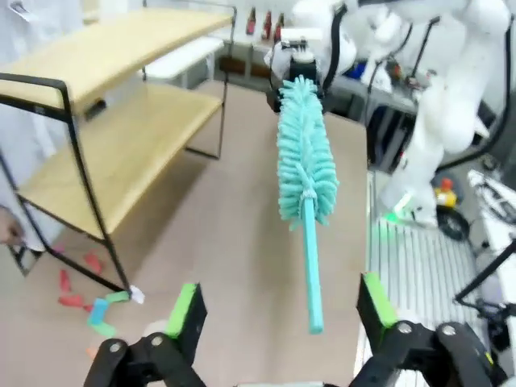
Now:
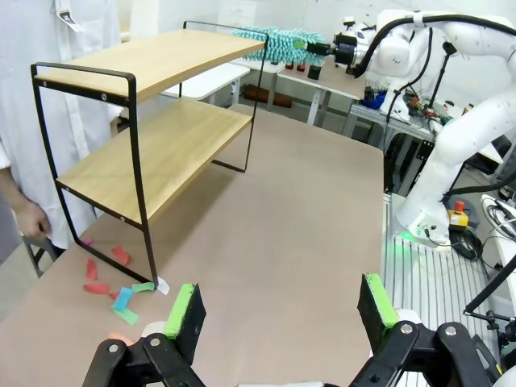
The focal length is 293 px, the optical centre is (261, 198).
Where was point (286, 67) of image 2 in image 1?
[262, 37]
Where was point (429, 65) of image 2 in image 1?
[411, 35]
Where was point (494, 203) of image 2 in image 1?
[482, 181]
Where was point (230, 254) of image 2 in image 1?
[205, 253]
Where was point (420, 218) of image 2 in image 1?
[406, 200]
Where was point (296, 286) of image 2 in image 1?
[277, 285]
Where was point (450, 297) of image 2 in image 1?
[438, 284]
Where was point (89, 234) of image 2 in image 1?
[60, 241]
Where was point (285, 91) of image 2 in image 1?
[262, 61]
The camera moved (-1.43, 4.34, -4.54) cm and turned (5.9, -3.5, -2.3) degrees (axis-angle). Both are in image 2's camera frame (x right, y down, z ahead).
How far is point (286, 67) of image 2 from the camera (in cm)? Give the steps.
Same point in image 1: (262, 37)
Lens distortion: too large to triangulate
Estimated depth ≈ 201.6 cm
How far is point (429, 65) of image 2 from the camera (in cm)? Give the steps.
Same point in image 1: (411, 35)
Lens distortion: too large to triangulate
Estimated depth ≈ 258.3 cm
